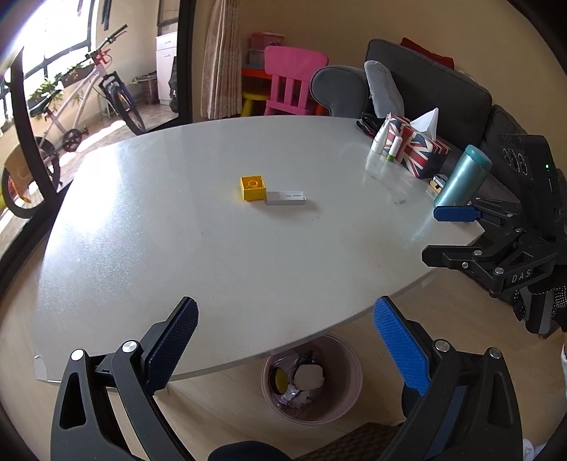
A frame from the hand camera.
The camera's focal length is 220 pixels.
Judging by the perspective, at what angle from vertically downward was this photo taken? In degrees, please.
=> 42
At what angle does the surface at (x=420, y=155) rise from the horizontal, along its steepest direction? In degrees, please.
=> 88
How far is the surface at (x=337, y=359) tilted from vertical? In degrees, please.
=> 2
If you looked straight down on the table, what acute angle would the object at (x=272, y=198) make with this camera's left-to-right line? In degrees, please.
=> 6
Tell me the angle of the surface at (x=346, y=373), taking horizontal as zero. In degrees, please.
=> 86
